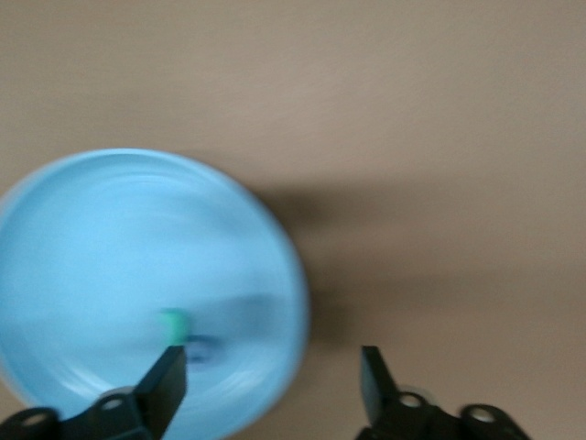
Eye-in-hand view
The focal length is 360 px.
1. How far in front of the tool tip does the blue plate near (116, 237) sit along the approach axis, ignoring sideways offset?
Around 0.067 m forward.
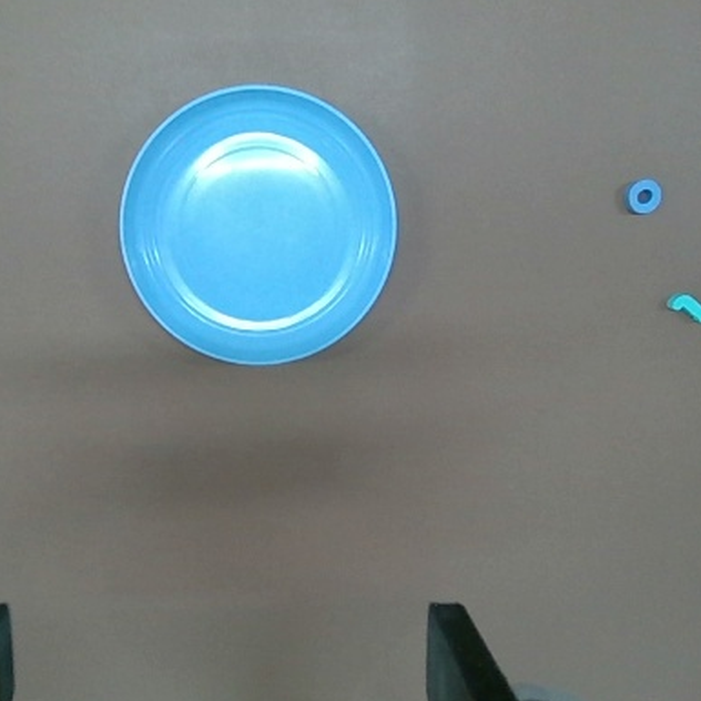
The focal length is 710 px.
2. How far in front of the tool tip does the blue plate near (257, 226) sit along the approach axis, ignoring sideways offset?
Around 0.369 m forward.
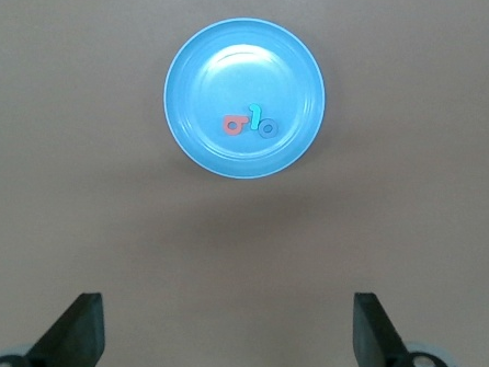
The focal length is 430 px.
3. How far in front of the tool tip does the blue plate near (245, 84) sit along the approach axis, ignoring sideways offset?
Around 0.384 m forward.
